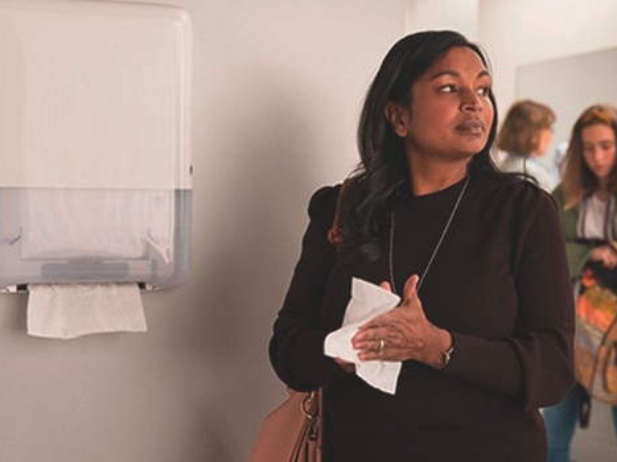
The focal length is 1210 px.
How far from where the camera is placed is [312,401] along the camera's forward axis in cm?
190

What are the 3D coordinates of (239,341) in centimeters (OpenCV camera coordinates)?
(-12, 19, 215)

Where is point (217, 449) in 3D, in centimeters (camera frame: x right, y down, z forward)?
(-16, 39, 215)

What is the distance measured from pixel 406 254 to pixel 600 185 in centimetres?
232

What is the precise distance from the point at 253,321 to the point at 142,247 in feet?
0.89

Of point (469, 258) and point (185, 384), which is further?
point (185, 384)

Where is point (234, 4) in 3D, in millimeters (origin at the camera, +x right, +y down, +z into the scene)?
(-127, -390, 2099)

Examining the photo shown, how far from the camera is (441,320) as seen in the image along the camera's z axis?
170 centimetres

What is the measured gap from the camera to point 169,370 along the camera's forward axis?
2.10 metres

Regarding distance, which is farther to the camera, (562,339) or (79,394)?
(79,394)

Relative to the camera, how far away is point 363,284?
1.66 m

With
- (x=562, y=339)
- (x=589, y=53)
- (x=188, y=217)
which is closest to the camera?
(x=562, y=339)

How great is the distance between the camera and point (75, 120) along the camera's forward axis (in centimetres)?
195

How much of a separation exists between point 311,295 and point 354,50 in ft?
1.83

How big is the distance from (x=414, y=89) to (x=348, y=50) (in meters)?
0.44

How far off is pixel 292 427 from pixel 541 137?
2621 mm

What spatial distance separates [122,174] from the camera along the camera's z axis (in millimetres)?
1980

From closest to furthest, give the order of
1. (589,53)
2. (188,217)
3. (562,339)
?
(562,339), (188,217), (589,53)

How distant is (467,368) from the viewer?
1620 millimetres

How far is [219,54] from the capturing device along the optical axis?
2.09 meters

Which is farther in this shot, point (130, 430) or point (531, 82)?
point (531, 82)

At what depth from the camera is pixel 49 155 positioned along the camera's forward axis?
6.36 ft

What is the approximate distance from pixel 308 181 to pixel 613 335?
1.83m
